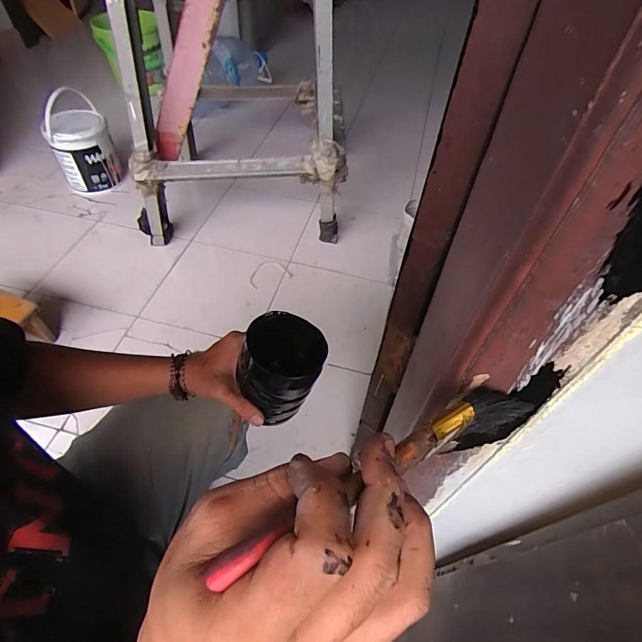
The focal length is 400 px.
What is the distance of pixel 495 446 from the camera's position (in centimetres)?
25.4

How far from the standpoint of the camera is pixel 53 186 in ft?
4.66

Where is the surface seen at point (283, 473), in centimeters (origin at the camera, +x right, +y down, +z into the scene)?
(-1.6, 6.3, 16.6)

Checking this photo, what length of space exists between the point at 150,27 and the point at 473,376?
6.584 ft

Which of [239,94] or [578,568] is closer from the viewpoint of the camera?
[578,568]

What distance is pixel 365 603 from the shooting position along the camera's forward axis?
0.431 ft

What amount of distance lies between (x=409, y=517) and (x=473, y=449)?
12.3 centimetres

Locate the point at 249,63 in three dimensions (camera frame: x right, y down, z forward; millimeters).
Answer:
(-312, -1119, 1728)

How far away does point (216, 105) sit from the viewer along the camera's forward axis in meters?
1.62

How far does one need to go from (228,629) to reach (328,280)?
98.0cm

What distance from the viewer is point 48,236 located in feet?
4.01

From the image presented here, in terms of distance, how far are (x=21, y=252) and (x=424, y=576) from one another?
1412mm

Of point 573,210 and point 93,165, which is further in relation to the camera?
point 93,165

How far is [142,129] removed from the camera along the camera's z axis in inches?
37.18

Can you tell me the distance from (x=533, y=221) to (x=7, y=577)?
34.1cm

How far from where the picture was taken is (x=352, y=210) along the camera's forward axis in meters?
1.26

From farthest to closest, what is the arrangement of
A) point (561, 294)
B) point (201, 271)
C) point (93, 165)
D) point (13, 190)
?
point (13, 190)
point (93, 165)
point (201, 271)
point (561, 294)

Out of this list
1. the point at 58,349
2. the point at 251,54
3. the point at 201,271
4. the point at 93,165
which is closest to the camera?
the point at 58,349

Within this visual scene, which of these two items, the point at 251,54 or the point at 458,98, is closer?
the point at 458,98

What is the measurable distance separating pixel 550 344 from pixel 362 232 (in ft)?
3.49

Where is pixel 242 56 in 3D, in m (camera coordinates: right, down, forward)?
(-0.339, -1.135, 1.711)

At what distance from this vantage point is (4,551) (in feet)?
0.80

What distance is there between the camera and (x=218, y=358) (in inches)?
18.23
